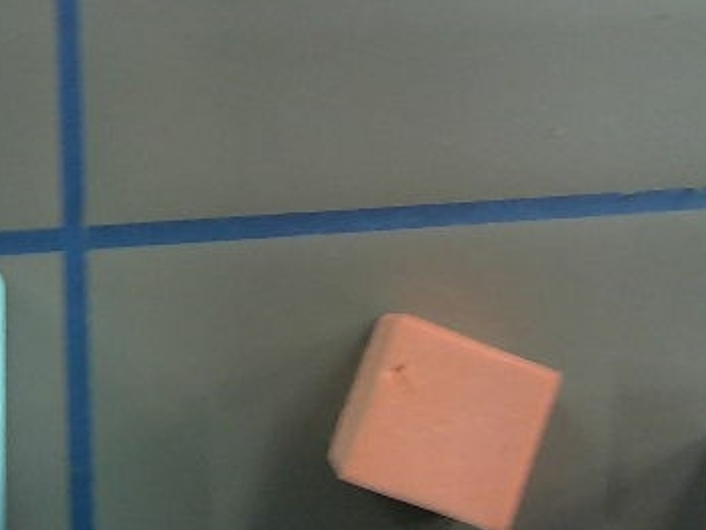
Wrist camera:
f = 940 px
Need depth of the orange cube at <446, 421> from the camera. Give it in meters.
0.341 m
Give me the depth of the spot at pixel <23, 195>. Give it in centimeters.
38.4 cm
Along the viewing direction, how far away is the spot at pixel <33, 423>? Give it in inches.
15.0 in
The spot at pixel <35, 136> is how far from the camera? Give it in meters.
0.385 m
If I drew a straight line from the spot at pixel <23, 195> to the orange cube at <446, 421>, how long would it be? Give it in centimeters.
19.4 cm
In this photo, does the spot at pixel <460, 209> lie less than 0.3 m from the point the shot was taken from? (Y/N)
N
